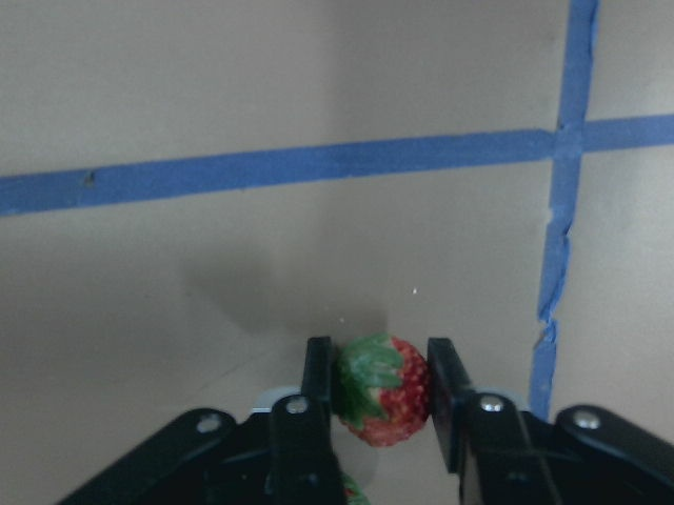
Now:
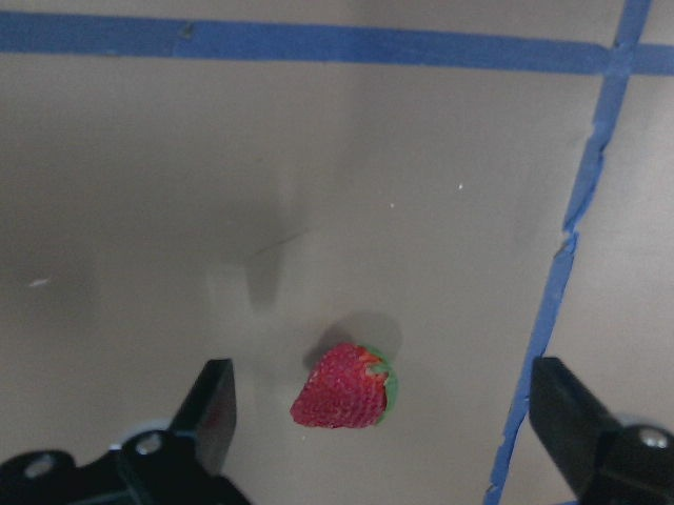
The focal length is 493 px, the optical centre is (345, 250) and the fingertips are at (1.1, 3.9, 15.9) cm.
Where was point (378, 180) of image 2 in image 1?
[322, 297]
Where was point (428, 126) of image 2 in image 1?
[366, 237]
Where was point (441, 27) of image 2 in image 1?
[363, 137]
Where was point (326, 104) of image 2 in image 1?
[251, 231]
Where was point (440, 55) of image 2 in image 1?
[367, 164]
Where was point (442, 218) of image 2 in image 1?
[401, 325]
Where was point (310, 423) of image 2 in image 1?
out of view
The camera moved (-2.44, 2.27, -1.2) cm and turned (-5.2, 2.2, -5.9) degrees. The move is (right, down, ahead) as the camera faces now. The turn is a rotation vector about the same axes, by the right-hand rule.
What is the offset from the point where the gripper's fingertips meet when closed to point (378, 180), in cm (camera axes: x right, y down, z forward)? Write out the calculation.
Match in image 1: (322, 297)
Lens distortion: small
With the camera's turn undone = (322, 297) rotated by (5.2, -2.2, 5.9) degrees = (301, 249)
Parallax in x = 301 − 378 = -77 px
Pixels from centre = 301 − 345 = -44 px
Depth = (focal length × move right − pixels from centre × move ahead) ÷ parallax = (493 × (-2.44) − (-44) × (-1.2)) ÷ (-77) = (-1202.92 − 52.8) ÷ (-77) = -1255.72 ÷ (-77) = 16.3 cm
Right of the camera = (x − centre x) × depth ÷ focal length = (378 − 345) × 16.3 ÷ 493 = 1.1 cm
Down from the camera = (y − centre y) × depth ÷ focal length = (180 − 250) × 16.3 ÷ 493 = -2.3 cm
Offset = (right, down, depth) − fingertips = (1.1, -2.3, 16.3) − (1.1, 3.9, 15.9) = (0.0, -6.2, 0.4) cm
Would closing now pinch that exact spot? no
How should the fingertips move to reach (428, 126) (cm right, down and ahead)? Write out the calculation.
Match in image 1: (366, 237)
Lens distortion: small
With the camera's turn undone = (366, 237) rotated by (5.2, -2.2, 5.9) degrees = (351, 193)
Parallax in x = 351 − 428 = -77 px
Pixels from centre = 351 − 345 = 6 px
Depth = (focal length × move right − pixels from centre × move ahead) ÷ parallax = (493 × (-2.44) − 6 × (-1.2)) ÷ (-77) = (-1202.92 − (-7.2)) ÷ (-77) = -1195.72 ÷ (-77) = 15.5 cm
Right of the camera = (x − centre x) × depth ÷ focal length = (428 − 345) × 15.5 ÷ 493 = 2.6 cm
Down from the camera = (y − centre y) × depth ÷ focal length = (126 − 250) × 15.5 ÷ 493 = -3.9 cm
Offset = (right, down, depth) − fingertips = (2.6, -3.9, 15.5) − (1.1, 3.9, 15.9) = (1.5, -7.8, -0.4) cm
Would closing now pinch that exact spot? no
